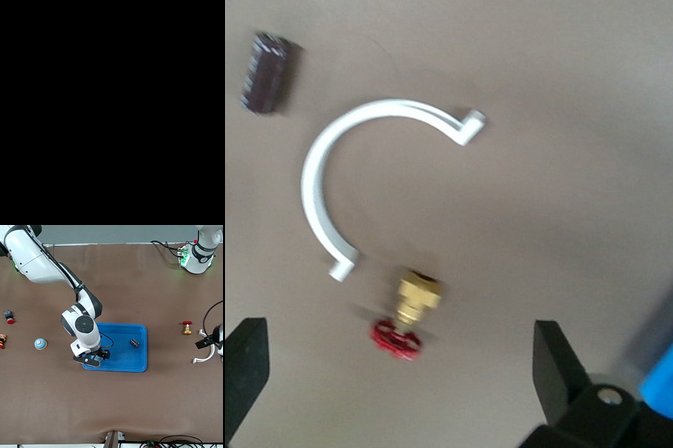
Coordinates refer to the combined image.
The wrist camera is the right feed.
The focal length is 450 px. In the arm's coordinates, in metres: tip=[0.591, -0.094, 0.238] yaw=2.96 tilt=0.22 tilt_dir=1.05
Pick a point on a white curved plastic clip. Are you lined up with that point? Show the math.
White curved plastic clip: pixel (315, 177)
Spot straight below the gripper: (437, 164)
Error right in the picture ≈ -0.105 m
Error up in the picture ≈ -0.008 m
Picture right, in the arm's axes = (cos(yaw), sin(yaw)) = (cos(2.96), sin(2.96)) = (-0.984, 0.181)
Picture up, in the arm's axes = (-sin(yaw), cos(yaw)) = (-0.181, -0.984)
Move = error right · picture right + error up · picture up = -0.105 · (-0.984, 0.181) + (-0.008) · (-0.181, -0.984) = (0.105, -0.011) m
New position = tip + move = (0.591, -0.094) + (0.105, -0.011) = (0.696, -0.105) m
Length of the move = √(0.105² + (-0.011)²) = 0.106 m
Lined up (within 0.02 m)? 0.106 ≥ 0.02, so no
